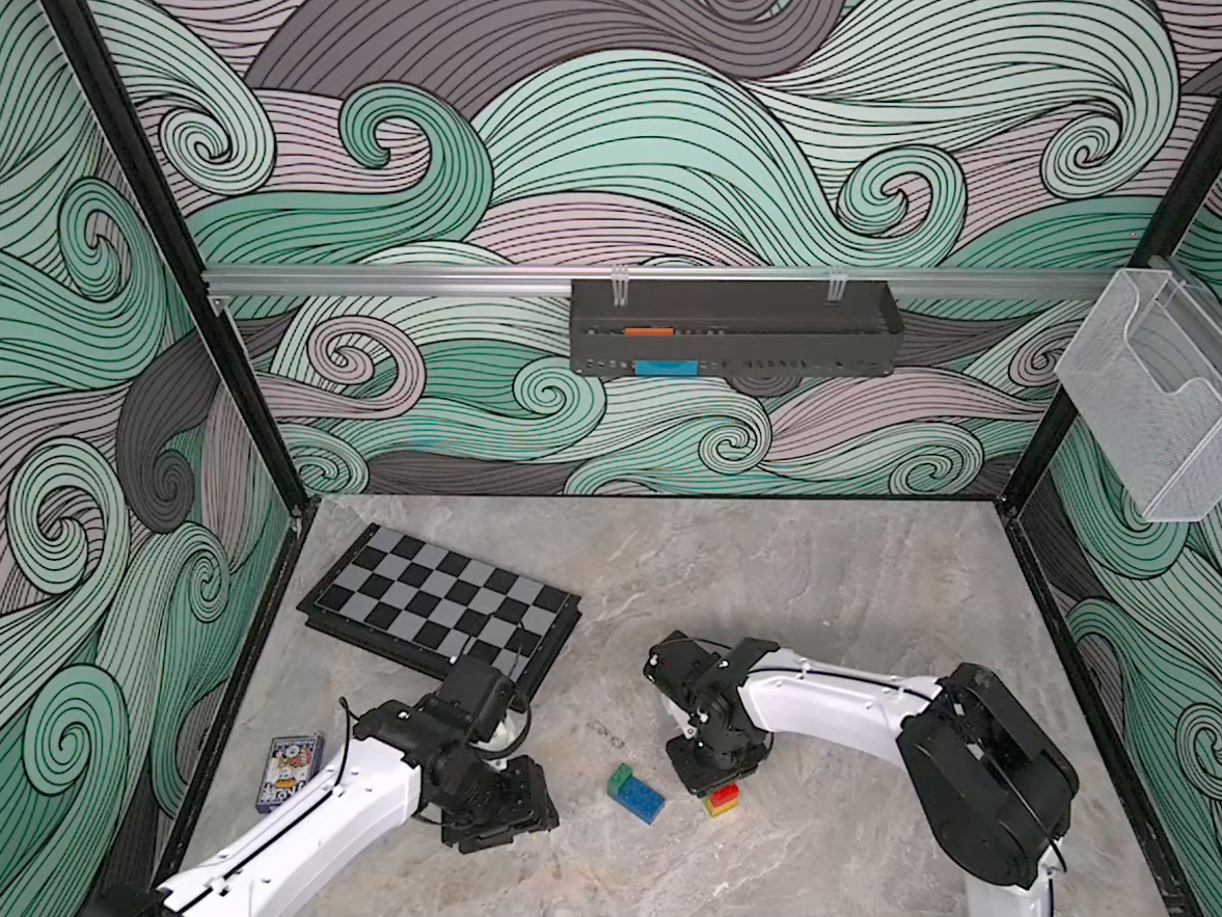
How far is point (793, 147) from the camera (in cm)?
86.2
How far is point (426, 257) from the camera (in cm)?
96.3
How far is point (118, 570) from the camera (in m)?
0.842
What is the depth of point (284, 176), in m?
0.893
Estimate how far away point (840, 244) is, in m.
0.954
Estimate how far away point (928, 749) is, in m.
0.502
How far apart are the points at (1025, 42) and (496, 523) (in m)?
0.895
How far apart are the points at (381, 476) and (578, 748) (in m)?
0.585
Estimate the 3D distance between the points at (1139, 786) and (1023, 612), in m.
0.263
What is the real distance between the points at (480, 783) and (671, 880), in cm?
29.2
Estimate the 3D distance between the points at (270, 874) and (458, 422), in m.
0.824
